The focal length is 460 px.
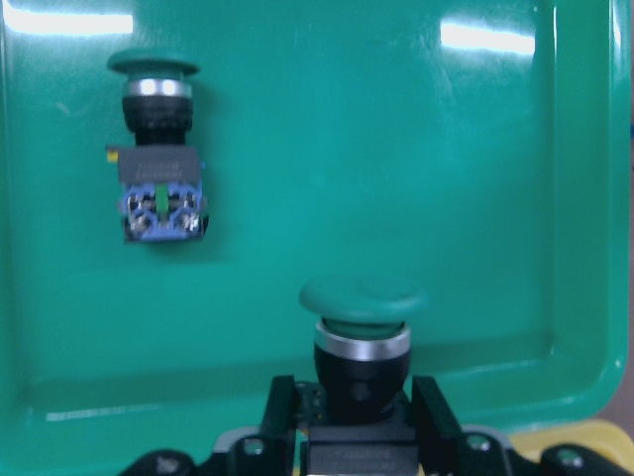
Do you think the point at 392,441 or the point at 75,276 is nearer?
the point at 392,441

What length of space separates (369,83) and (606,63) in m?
0.124

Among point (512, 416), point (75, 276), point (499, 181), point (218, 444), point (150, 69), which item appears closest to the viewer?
point (218, 444)

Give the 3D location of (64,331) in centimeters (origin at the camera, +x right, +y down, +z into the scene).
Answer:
(-12.1, 4.5, 21.4)

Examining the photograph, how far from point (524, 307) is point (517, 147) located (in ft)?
0.304

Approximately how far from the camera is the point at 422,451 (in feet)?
0.449

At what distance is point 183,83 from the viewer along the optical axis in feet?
0.646

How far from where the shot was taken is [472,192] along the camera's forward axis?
10.06 inches

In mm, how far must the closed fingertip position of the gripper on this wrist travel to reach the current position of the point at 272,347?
84

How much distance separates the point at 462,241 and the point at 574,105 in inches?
3.90

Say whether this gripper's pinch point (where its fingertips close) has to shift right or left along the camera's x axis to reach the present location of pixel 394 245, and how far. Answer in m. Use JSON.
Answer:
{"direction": "right", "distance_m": 0.028}

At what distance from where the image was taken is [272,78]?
22.9 centimetres

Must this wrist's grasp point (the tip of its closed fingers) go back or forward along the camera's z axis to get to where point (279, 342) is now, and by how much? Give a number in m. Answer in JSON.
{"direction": "forward", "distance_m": 0.076}

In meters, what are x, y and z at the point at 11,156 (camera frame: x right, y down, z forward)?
(-0.140, -0.036, 0.205)

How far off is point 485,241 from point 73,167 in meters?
0.216

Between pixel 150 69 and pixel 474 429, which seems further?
pixel 150 69

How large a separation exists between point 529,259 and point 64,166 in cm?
25.0

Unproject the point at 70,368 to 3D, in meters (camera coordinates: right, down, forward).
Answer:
(-0.119, 0.063, 0.215)

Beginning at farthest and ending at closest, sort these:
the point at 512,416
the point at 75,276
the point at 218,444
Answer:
the point at 512,416 > the point at 75,276 > the point at 218,444

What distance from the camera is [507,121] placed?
258 mm

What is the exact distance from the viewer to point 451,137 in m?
0.251

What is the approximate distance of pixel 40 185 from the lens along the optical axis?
8.22 inches

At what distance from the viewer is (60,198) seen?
0.211 metres

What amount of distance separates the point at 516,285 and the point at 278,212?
144 millimetres

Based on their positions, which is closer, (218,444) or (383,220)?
(218,444)

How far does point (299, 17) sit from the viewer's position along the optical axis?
23.0 cm

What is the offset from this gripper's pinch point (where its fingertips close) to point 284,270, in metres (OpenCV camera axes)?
(-0.030, -0.042, 0.075)
